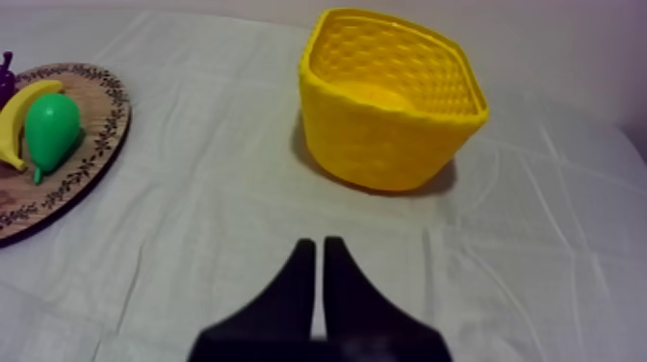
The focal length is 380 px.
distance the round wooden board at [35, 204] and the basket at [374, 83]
approximately 43.5 cm

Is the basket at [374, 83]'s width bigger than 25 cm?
no

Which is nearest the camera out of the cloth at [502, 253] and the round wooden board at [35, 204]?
the round wooden board

